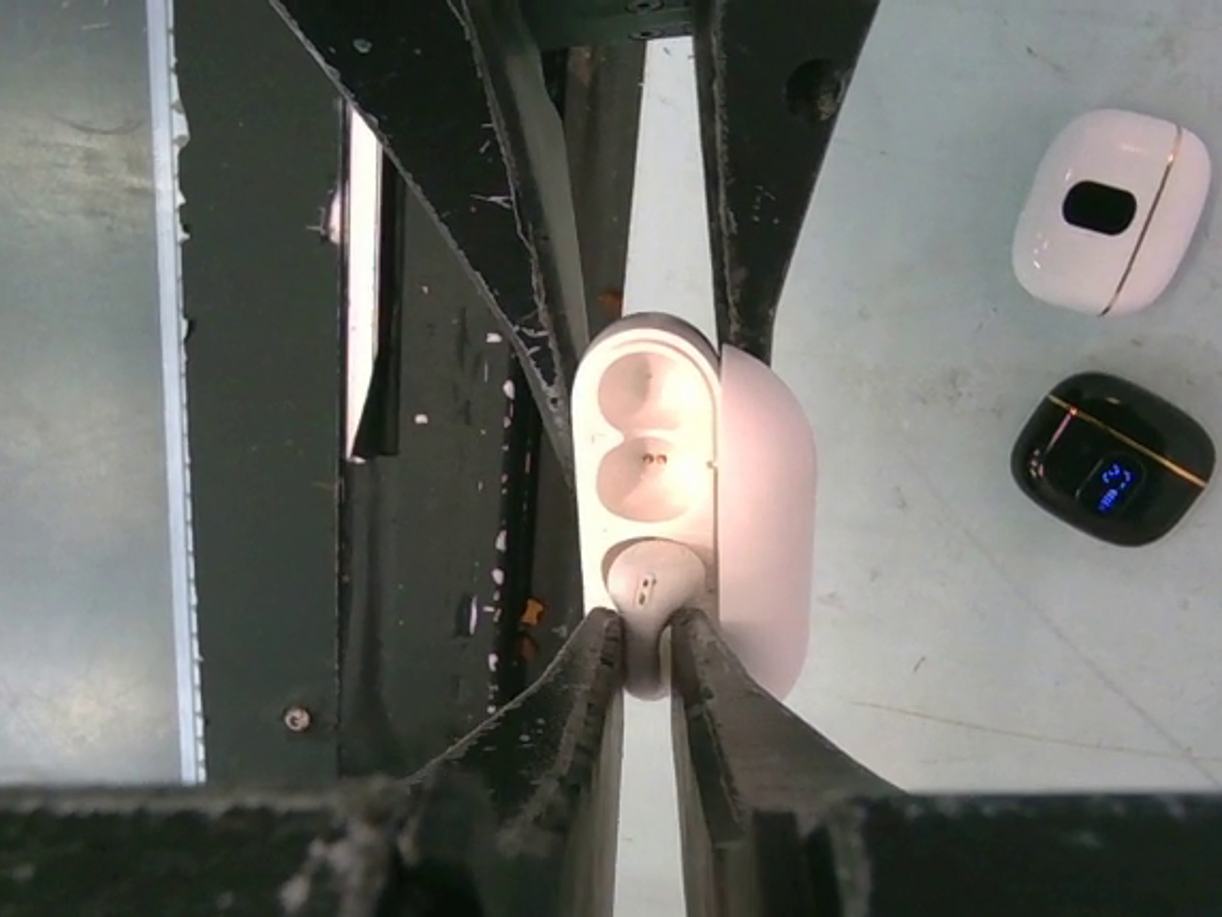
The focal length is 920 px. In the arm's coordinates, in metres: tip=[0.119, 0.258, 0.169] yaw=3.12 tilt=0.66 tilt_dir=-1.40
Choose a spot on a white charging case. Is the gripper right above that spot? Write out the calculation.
White charging case: pixel (1109, 219)
Spot straight below the gripper: (723, 453)
Gap right in the picture ~ 0.107 m
Gap up in the picture ~ 0.070 m
Picture right, in the arm's axes = (cos(yaw), sin(yaw)) = (cos(3.12), sin(3.12)) = (-1.000, 0.022)
Picture up, in the arm's axes = (-sin(yaw), cos(yaw)) = (-0.022, -1.000)
Move = gap right * picture right + gap up * picture up = 0.107 * (-1.000, 0.022) + 0.070 * (-0.022, -1.000) = (-0.109, -0.068) m
Goal = tip + move = (0.119, 0.258) + (-0.109, -0.068) = (0.010, 0.190) m
Distance to move = sqrt((-0.109)**2 + (-0.068)**2) = 0.128 m
Lined up (within 0.02 m)? 0.128 >= 0.02, so no
